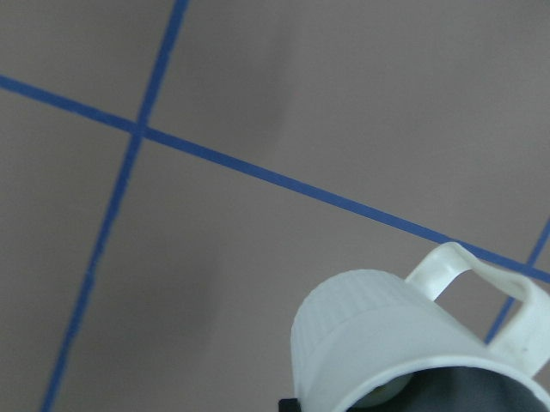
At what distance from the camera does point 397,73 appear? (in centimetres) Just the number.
34.5

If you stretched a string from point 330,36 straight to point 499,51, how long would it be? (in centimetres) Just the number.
15.3

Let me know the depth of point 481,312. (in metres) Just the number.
0.410

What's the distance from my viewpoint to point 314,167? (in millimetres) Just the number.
356

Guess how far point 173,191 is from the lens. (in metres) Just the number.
0.346

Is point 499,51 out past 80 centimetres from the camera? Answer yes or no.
No

